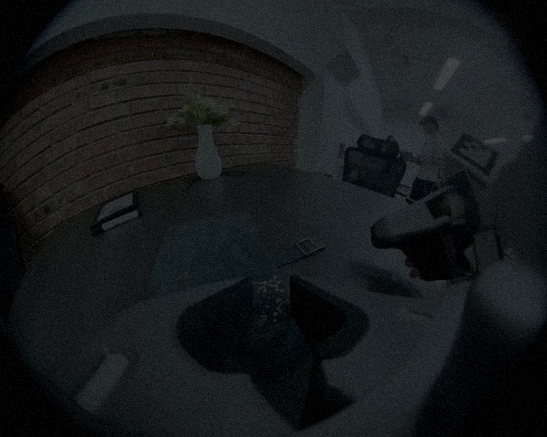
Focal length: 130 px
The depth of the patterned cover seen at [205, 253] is 15cm.
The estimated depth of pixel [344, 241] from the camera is 20cm.
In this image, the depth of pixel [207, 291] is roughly 8cm.
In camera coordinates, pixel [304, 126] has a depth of 86cm.
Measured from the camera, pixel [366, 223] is 25cm away.
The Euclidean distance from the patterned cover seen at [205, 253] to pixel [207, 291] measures 8cm.
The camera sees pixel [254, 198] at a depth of 33cm.
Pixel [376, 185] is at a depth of 90cm.
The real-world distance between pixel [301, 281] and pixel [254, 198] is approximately 26cm.
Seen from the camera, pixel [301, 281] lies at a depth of 10cm.
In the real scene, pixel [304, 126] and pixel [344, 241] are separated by 100cm, point to point.
